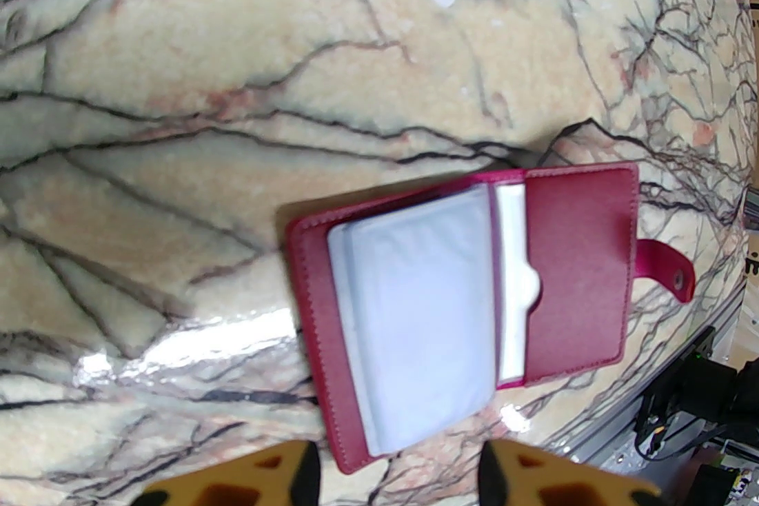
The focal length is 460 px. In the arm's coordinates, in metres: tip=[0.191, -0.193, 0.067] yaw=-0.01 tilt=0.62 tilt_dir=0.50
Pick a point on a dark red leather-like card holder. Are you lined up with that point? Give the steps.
Dark red leather-like card holder: pixel (578, 263)
Going straight down, the gripper lands at: (272, 342)
Gap right in the image ≈ 0.132 m
Gap up in the image ≈ 0.012 m
Image right, in the arm's axes = (cos(yaw), sin(yaw)) = (cos(-0.01), sin(-0.01)) = (1.000, -0.010)
Image up, in the arm's axes = (-sin(yaw), cos(yaw)) = (0.010, 1.000)
Move = gap right × image right + gap up × image up = 0.132 × (1.000, -0.010) + 0.012 × (0.010, 1.000) = (0.132, 0.011) m
Target = tip + move = (0.191, -0.193) + (0.132, 0.011) = (0.323, -0.182) m
Length of the move = √(0.132² + 0.011²) = 0.132 m
Lined up (within 0.02 m)? 0.132 ≥ 0.02, so no
